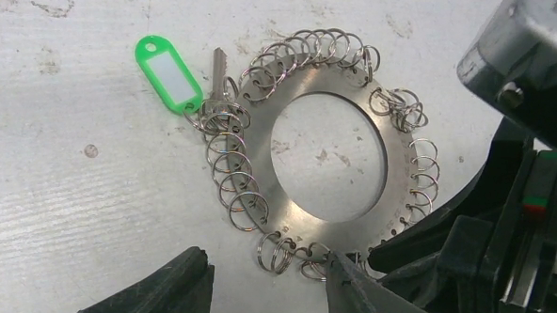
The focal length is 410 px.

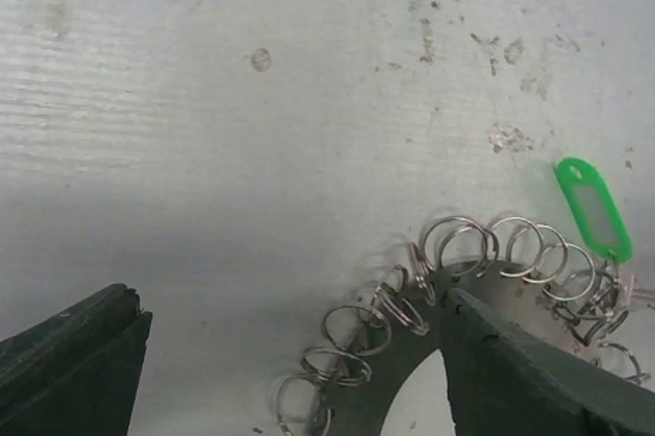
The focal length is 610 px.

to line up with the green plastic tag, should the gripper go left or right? right
